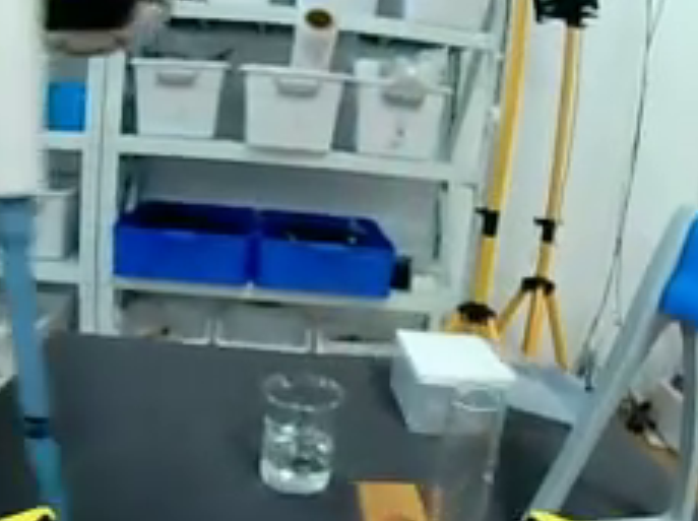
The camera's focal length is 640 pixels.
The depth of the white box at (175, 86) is 1.81 metres.
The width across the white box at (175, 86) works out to 0.25 metres.
